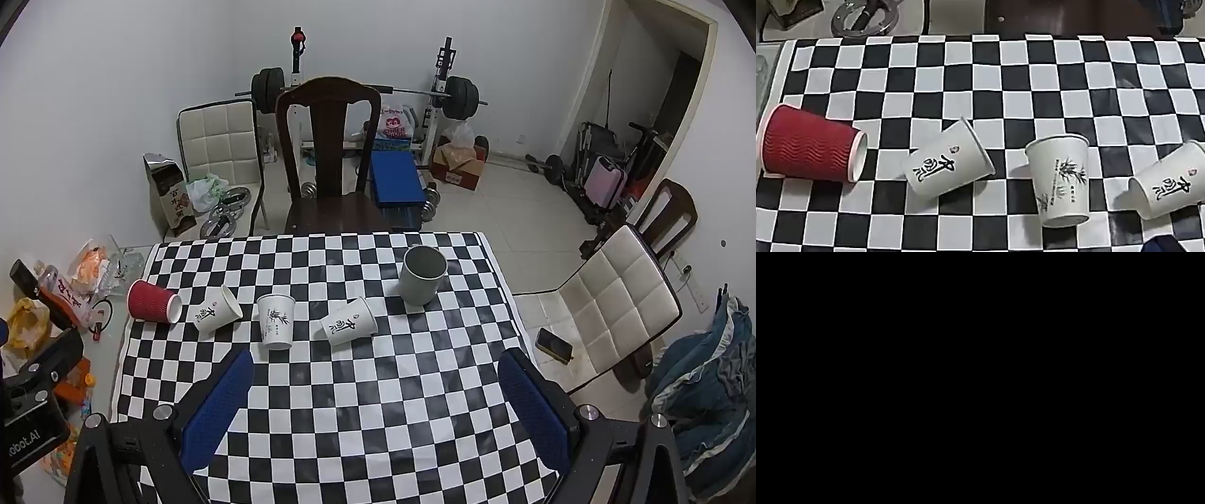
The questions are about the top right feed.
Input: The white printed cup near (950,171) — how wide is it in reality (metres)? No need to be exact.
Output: I'd say 0.06 m.
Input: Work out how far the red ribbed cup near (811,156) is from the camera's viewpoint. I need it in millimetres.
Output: About 531 mm from the camera.
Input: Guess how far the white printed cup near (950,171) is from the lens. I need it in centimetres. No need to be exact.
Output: Roughly 52 cm.
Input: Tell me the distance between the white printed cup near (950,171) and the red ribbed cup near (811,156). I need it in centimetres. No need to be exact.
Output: Close to 16 cm.
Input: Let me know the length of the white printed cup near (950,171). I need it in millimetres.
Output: 89 mm or so.
